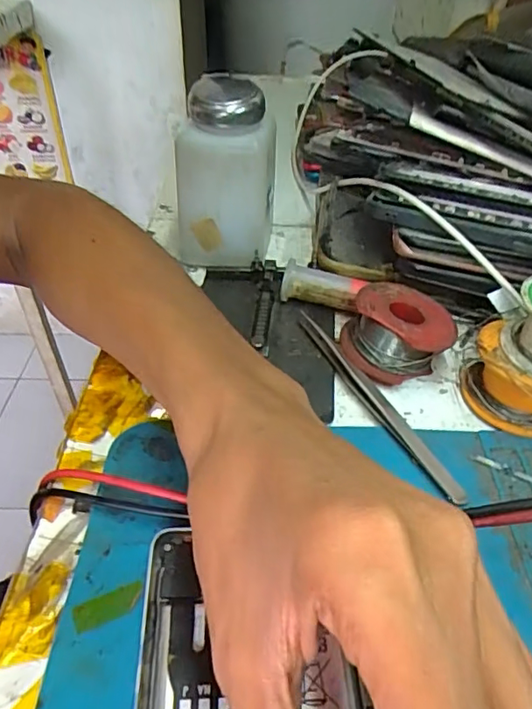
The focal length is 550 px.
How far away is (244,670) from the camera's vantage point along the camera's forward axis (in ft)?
0.440

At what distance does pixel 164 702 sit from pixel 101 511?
7.7cm

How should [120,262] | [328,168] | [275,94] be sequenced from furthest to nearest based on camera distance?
1. [275,94]
2. [328,168]
3. [120,262]

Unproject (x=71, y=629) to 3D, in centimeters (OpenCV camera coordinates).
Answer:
(-6.5, 9.2, 18.5)

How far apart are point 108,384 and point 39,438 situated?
1.402m

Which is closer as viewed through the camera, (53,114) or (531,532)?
(531,532)

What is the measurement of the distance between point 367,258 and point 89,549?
0.222m

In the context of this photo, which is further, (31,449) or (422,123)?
(31,449)

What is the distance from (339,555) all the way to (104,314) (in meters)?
0.181

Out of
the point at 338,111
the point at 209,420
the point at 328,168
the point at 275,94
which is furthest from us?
the point at 275,94

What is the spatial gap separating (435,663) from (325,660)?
0.086 metres

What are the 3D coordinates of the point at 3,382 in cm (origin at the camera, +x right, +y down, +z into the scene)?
(-75.4, 8.2, 159.0)

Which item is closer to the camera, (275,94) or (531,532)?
(531,532)

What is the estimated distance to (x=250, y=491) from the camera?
0.455 feet

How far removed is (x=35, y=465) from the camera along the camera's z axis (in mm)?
1536

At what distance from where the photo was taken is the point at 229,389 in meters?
0.183

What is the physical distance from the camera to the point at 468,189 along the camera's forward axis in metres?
0.300

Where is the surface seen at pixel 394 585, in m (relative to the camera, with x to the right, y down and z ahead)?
(0.024, 0.043, 0.103)

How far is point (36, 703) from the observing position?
17.0 centimetres

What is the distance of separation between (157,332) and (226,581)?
0.343 ft

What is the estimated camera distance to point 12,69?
1.317 m

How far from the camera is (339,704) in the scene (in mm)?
165

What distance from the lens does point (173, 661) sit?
0.560 feet
